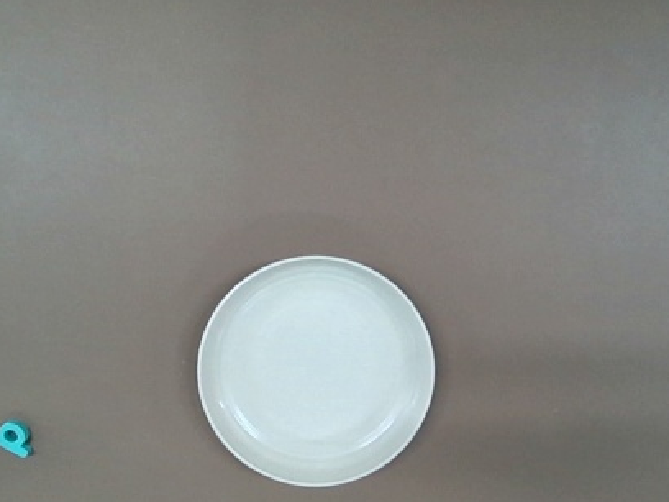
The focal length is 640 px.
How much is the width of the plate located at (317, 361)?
around 7.8in
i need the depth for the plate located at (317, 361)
around 21.6in
